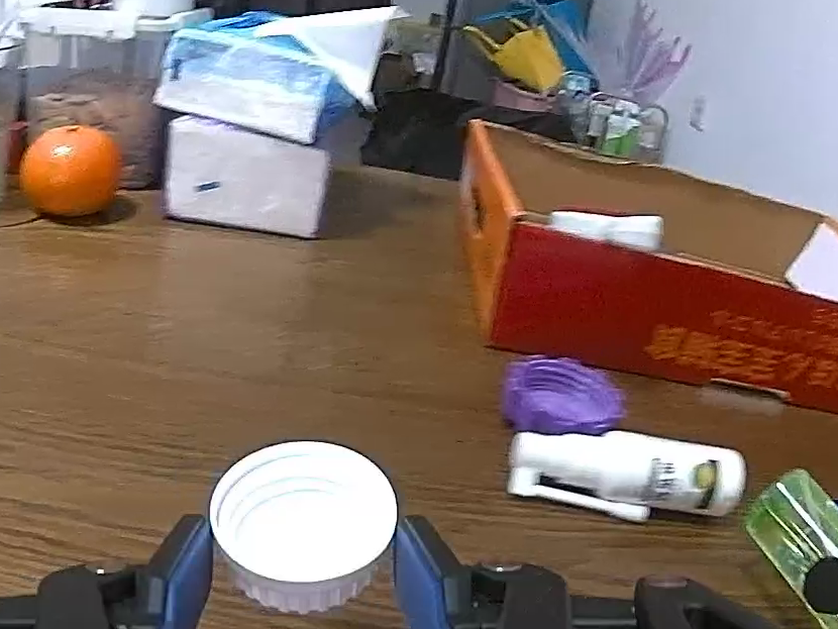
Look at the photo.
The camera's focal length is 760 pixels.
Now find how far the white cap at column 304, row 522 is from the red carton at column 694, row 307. 285 mm
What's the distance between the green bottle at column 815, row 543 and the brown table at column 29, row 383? 315 mm
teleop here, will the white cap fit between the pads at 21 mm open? No
